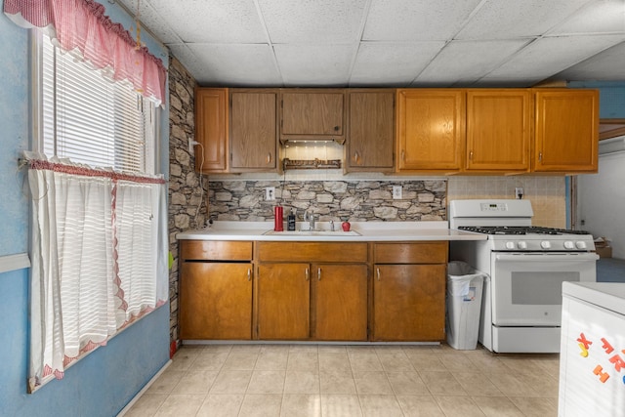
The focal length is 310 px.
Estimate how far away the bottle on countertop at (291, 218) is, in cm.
306.6
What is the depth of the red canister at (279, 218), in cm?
303.3
